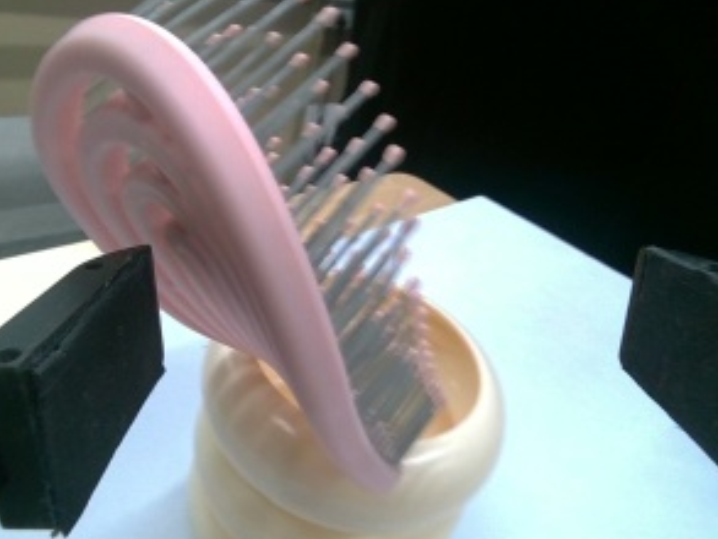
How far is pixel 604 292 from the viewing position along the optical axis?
0.459 m

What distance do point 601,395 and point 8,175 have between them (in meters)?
1.848

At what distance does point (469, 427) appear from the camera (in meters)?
0.163

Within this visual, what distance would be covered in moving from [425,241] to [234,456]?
12.91 inches

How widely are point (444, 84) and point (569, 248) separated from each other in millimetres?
846

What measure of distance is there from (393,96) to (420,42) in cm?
14.2

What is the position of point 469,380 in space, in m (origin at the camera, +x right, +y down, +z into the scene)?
(0.037, 0.038, 0.183)

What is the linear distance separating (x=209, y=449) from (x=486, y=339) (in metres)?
0.236

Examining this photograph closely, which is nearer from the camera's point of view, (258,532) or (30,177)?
(258,532)

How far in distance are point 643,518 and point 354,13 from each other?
129.3cm

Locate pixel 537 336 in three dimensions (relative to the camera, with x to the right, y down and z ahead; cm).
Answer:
(12.6, 4.8, 38.3)

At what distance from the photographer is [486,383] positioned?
0.177 meters

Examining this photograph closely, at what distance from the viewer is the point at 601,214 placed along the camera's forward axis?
3.664 feet

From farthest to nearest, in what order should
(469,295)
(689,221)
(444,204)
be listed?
(689,221) → (444,204) → (469,295)

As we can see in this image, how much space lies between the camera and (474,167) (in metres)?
1.264

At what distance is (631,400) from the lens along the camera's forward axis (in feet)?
1.151

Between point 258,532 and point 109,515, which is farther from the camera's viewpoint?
point 109,515

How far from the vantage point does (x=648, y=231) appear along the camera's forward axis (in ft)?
3.514

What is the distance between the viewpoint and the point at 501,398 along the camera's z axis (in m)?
0.180

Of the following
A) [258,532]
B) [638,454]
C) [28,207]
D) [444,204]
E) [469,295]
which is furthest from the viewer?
[28,207]

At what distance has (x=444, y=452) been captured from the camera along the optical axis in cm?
15.6

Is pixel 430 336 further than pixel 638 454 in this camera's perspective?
No

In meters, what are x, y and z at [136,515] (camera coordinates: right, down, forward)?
(-0.090, 0.099, 0.211)
